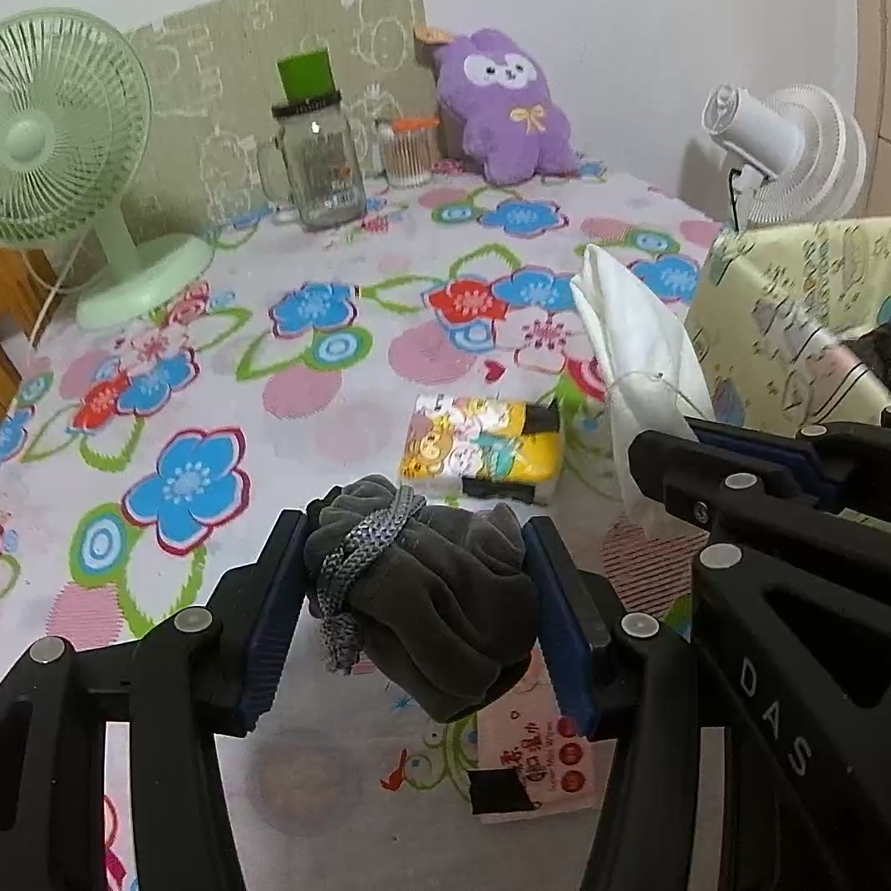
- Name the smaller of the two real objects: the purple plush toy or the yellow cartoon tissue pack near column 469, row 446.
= yellow cartoon tissue pack
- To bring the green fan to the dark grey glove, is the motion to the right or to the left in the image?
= right
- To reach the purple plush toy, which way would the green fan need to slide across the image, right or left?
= right
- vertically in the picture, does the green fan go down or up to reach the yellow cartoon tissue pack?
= down
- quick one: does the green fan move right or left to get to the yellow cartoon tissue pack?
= right
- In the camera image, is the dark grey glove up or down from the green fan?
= down
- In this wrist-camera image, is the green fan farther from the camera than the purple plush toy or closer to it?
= closer
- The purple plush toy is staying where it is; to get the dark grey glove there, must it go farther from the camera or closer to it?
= farther
